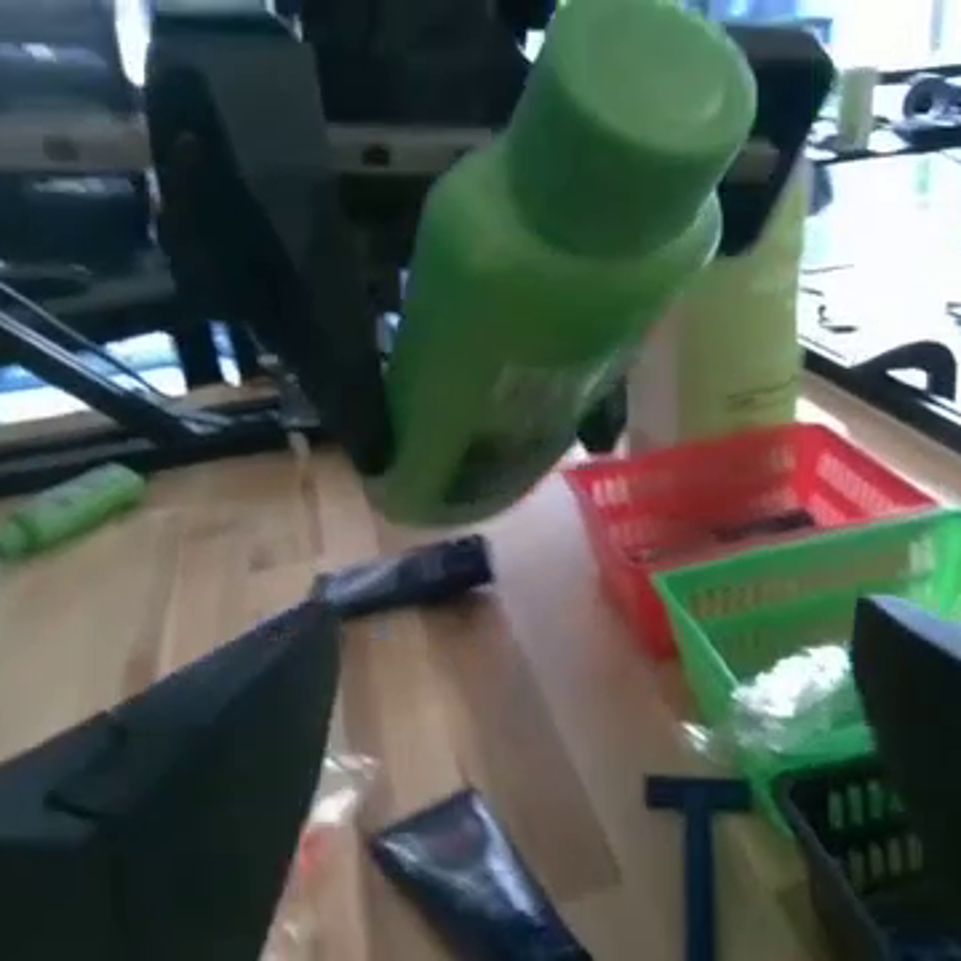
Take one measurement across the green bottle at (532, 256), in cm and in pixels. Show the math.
Real size: about 3.0 cm
Edges: (436, 188), (642, 335)
Apparent size = sqrt((642 - 436)^2 + (335 - 188)^2) = 253 px
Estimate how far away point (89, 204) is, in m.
0.180
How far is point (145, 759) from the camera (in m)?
0.065
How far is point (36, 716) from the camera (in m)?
0.399
